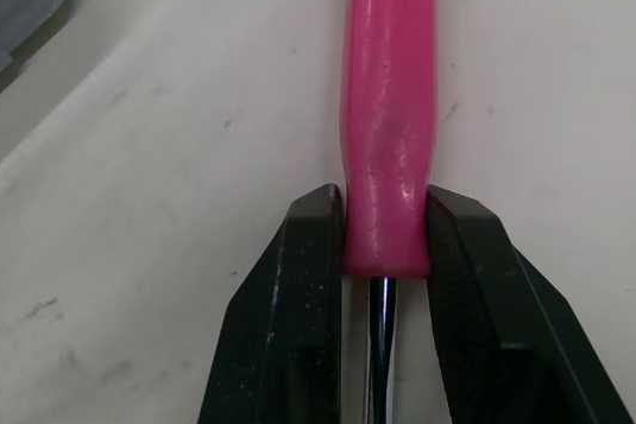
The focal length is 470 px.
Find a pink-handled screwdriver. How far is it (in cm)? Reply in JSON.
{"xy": [388, 64], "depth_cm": 9.5}
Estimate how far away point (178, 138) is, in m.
0.106
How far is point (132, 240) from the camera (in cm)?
9.9
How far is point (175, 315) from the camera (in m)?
0.095
